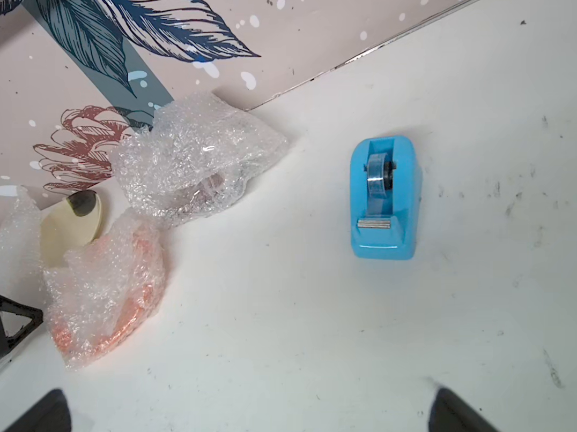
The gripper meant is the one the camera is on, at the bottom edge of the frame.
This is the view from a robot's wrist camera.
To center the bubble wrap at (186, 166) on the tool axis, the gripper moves 7.4 cm left and 6.1 cm down.
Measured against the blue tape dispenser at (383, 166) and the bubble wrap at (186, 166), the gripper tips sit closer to the blue tape dispenser.
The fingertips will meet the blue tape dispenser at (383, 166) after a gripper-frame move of 11.3 cm right, 2.4 cm down and 22.7 cm forward.
